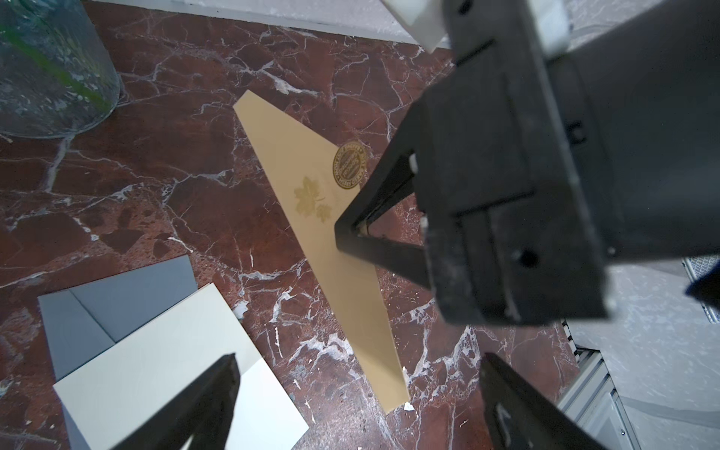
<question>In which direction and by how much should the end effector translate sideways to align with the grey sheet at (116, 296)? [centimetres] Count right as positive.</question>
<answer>-22.8</answer>
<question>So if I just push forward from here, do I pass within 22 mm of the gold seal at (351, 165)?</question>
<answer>No.</answer>
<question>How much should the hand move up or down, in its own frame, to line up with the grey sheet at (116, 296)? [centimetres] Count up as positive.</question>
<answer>-7.7</answer>
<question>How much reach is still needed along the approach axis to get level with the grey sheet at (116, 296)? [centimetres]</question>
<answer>12.1</answer>
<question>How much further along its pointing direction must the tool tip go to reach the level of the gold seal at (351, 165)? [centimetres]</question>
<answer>8.4</answer>
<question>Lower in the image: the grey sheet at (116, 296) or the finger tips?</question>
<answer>The finger tips.</answer>
